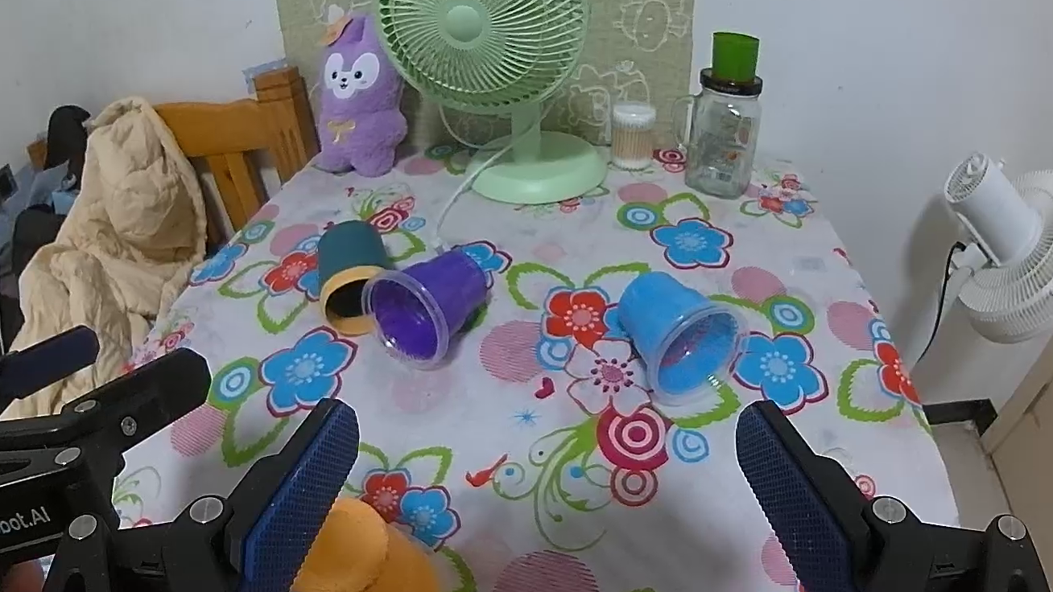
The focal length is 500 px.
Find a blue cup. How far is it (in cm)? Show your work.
Pixel: (691, 351)
Opposite edges: (656, 272), (708, 383)
Size in the image = √((708 - 656)² + (383 - 272)²) = 123 px
Actual size ≈ 9.0 cm
Depth = focal length × actual size / size in the image = 500 × 9.0 / 123 = 36.6 cm
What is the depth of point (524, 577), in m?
0.24
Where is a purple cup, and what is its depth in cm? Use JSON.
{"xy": [449, 289], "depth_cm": 35.6}
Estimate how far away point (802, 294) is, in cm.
41.5
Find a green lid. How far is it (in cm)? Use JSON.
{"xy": [735, 53], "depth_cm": 46.7}
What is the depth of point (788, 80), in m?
0.59
